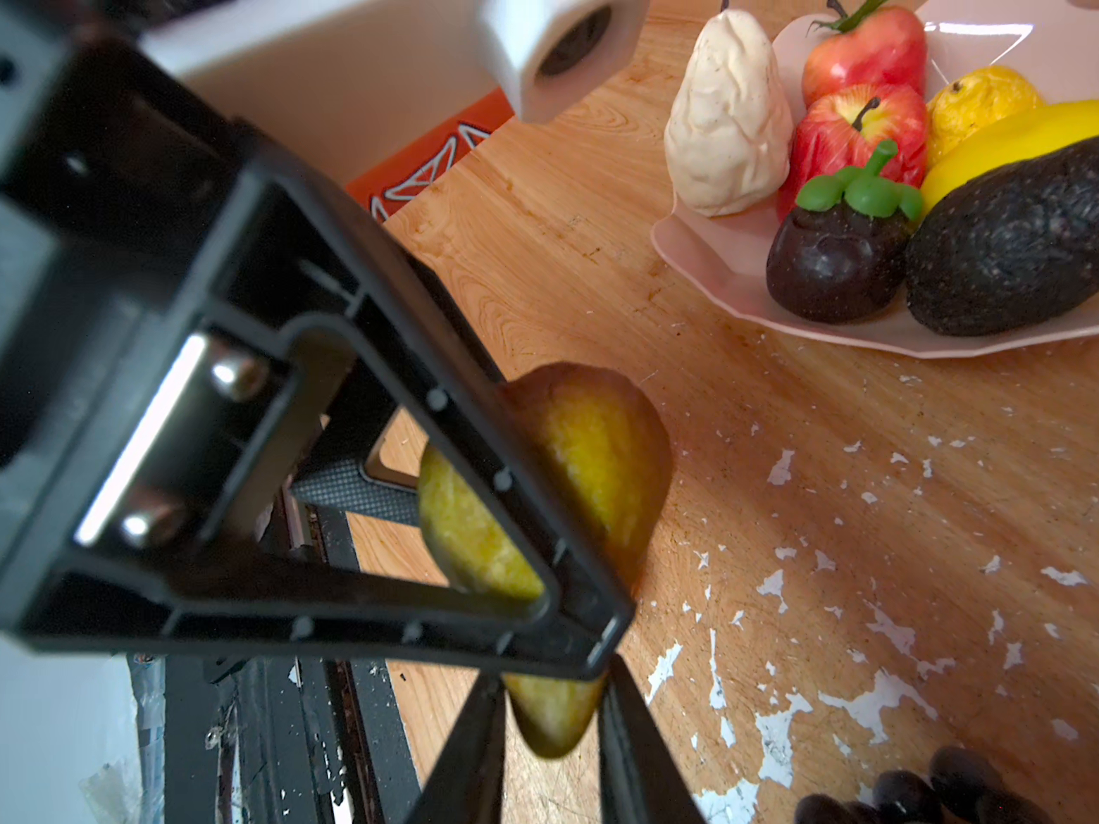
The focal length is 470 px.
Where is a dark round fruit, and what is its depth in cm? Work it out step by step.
Location: (965, 776)
Edge pixels: (942, 803), (981, 756)
Apparent span = sqrt((981 - 942)**2 + (803 - 756)**2) = 61 px
True span ~ 1.8 cm
Distance = focal length * true span / apparent span = 470 * 1.8 / 61 = 13.9 cm
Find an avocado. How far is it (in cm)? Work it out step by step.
Location: (1021, 244)
Edge pixels: (1031, 159), (1077, 305)
Apparent span = sqrt((1077 - 1031)**2 + (305 - 159)**2) = 153 px
True span ~ 5.0 cm
Distance = focal length * true span / apparent span = 470 * 5.0 / 153 = 15.4 cm
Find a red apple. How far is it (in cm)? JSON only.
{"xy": [861, 115], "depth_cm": 23.6}
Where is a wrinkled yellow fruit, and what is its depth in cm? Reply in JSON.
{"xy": [993, 92], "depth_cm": 23.0}
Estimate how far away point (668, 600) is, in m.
0.229
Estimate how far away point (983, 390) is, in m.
0.222
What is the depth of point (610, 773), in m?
0.081
